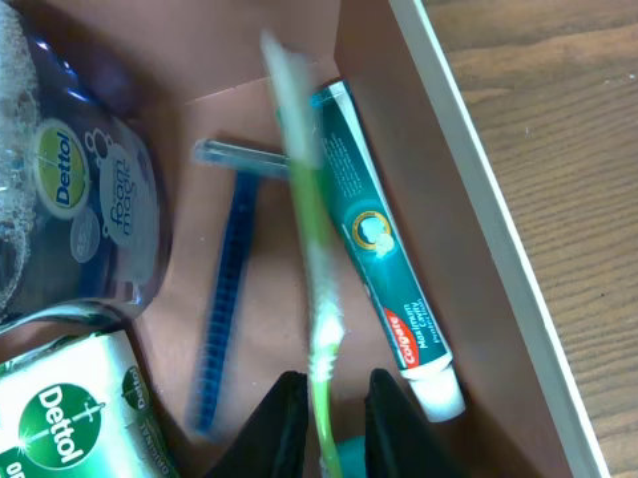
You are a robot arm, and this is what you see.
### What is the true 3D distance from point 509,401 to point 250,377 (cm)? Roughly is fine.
10

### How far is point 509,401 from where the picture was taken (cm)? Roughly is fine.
13

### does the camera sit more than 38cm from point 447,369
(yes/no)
no

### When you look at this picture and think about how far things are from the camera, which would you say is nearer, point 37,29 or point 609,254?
point 37,29

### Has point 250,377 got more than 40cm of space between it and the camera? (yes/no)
no

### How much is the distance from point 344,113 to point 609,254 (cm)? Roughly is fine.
14

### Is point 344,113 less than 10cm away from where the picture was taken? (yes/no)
no

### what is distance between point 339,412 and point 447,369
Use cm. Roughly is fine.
5

